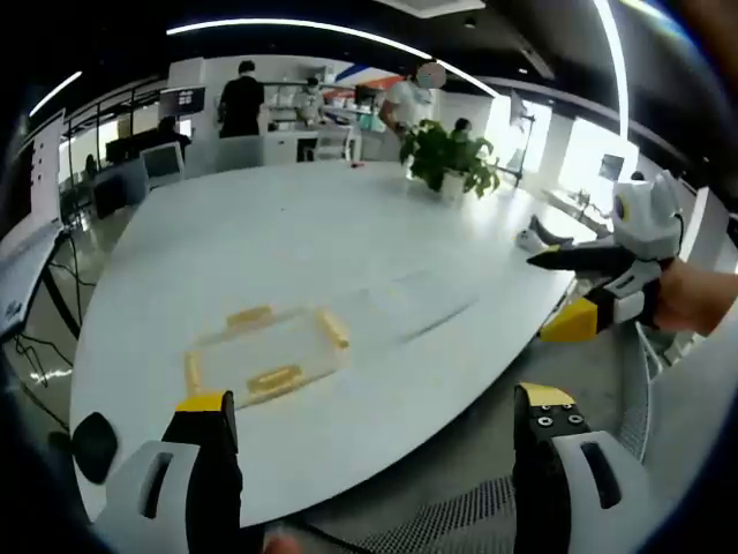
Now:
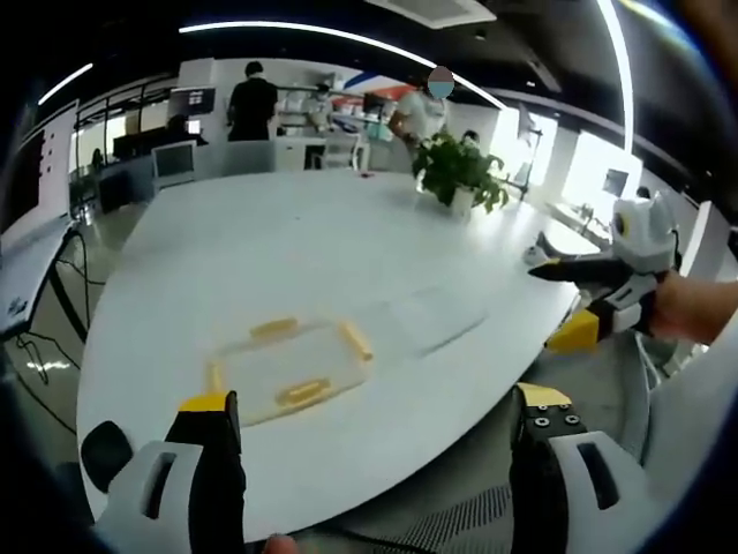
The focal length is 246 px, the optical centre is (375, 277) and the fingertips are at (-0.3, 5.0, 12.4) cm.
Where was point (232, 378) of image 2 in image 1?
[208, 368]
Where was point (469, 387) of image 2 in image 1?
[454, 374]
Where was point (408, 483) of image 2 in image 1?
[387, 473]
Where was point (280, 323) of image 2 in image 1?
[255, 312]
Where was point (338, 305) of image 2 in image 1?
[316, 293]
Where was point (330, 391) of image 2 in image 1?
[302, 379]
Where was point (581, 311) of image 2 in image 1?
[579, 298]
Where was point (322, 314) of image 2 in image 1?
[300, 303]
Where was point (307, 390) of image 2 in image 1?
[277, 377]
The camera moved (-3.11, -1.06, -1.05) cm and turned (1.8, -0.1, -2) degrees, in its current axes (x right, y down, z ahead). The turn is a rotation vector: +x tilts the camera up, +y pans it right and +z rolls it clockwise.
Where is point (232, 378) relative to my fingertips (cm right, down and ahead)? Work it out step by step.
Same point in image 1: (208, 368)
Lens distortion: too large to triangulate
Depth by eye ≈ 23.4 cm
Right of the camera ≈ -16.8 cm
Down from the camera ≈ 11.8 cm
From the fingertips = (right, down, depth) - fingertips = (-16.8, 11.8, 23.4) - (-0.3, 5.0, 12.4) = (-16.5, 6.8, 11.0) cm
Would closing now pinch that exact spot? no
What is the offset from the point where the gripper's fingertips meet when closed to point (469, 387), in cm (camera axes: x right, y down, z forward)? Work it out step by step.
Same point in image 1: (454, 374)
Lens distortion: too large to triangulate
Depth by eye ≈ 28.4 cm
Right of the camera ≈ 12.4 cm
Down from the camera ≈ 14.5 cm
From the fingertips = (right, down, depth) - fingertips = (12.4, 14.5, 28.4) - (-0.3, 5.0, 12.4) = (12.7, 9.5, 16.0) cm
Would closing now pinch that exact spot? no
